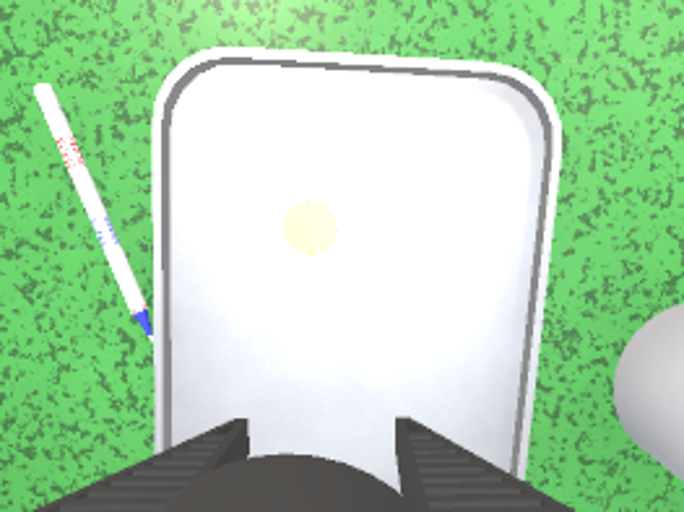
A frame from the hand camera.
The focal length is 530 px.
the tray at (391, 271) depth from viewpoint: 23.0 cm
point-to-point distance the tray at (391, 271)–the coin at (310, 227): 3.9 cm
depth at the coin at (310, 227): 22.8 cm
